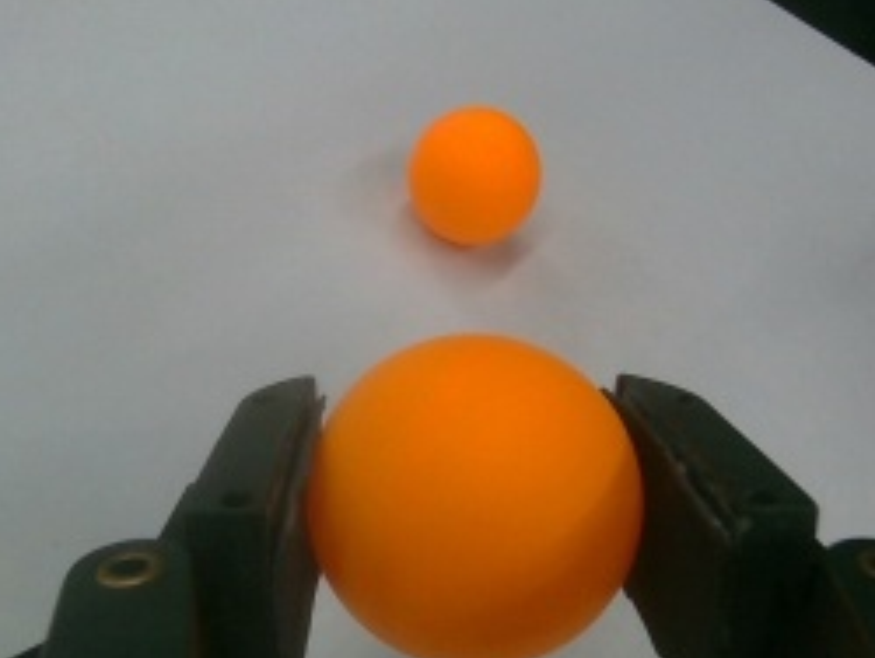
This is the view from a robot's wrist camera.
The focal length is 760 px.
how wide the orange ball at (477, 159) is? About 3.7 cm
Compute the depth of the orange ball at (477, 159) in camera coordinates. About 21.3 cm
